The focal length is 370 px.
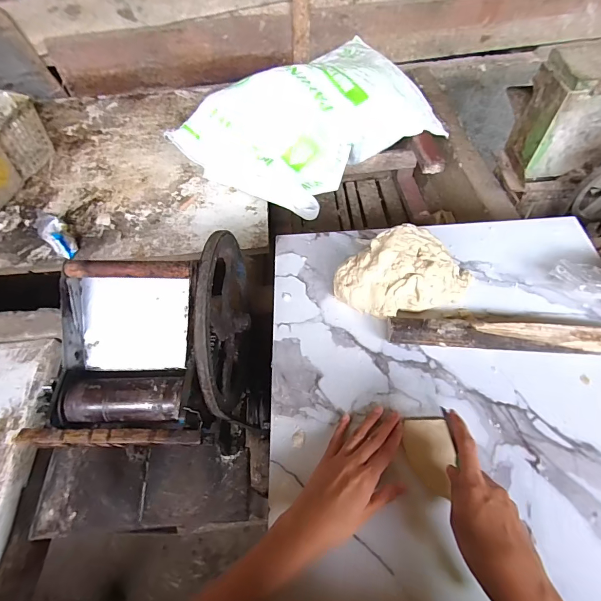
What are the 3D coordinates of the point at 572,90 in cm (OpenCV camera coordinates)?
(54.1, -41.6, 72.4)

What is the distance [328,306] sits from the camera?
0.540 meters

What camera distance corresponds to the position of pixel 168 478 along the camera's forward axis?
2.051 ft

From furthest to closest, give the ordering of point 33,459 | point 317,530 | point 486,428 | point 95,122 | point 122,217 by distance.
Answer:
1. point 95,122
2. point 122,217
3. point 33,459
4. point 486,428
5. point 317,530

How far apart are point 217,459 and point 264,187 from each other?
2.207ft

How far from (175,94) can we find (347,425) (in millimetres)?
1301

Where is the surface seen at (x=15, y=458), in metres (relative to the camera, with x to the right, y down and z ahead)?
(-0.526, 0.292, 0.674)

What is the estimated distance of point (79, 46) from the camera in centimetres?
118.7

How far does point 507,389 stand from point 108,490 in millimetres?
646

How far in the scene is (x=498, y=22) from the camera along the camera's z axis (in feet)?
4.385

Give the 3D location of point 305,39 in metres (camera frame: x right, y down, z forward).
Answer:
(0.018, -0.906, 1.265)

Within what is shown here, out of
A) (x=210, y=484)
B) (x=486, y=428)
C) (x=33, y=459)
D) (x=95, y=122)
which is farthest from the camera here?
(x=95, y=122)

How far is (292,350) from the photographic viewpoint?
19.85 inches

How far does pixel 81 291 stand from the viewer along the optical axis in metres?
0.509

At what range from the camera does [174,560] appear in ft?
3.490

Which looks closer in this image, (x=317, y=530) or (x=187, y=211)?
(x=317, y=530)

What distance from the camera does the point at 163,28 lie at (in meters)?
1.193

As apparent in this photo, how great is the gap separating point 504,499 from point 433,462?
0.098m

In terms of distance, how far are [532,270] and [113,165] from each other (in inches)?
43.78

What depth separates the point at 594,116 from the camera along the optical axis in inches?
30.35

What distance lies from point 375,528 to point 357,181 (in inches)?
42.60

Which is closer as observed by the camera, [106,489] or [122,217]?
[106,489]

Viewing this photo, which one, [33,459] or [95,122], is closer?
[33,459]
